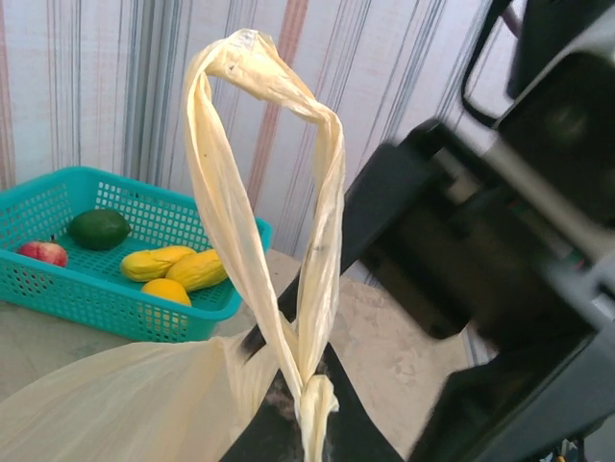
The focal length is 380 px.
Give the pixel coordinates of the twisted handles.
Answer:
[223,207]

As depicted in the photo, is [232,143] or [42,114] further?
[232,143]

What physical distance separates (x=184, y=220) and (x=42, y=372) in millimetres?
295

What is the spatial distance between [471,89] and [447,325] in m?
0.596

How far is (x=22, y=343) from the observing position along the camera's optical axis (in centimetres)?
42.9

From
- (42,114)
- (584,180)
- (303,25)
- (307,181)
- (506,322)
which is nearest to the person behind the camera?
(584,180)

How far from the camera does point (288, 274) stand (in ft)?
2.300

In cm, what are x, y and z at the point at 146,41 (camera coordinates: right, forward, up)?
(-29.4, 69.5, 34.9)

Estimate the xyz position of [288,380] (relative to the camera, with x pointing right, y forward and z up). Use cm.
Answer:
(-0.3, 7.2, -2.9)

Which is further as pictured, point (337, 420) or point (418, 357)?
point (418, 357)

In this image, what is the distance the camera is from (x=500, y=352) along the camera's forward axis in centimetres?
14.1

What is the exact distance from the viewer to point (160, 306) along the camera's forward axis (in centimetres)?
39.8

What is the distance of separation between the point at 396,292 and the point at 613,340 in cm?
7.4

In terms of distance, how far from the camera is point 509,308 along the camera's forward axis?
0.130 metres

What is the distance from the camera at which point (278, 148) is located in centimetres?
74.5

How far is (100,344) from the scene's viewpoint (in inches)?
17.94

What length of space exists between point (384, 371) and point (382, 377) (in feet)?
0.049

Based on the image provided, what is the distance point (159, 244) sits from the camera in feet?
2.111
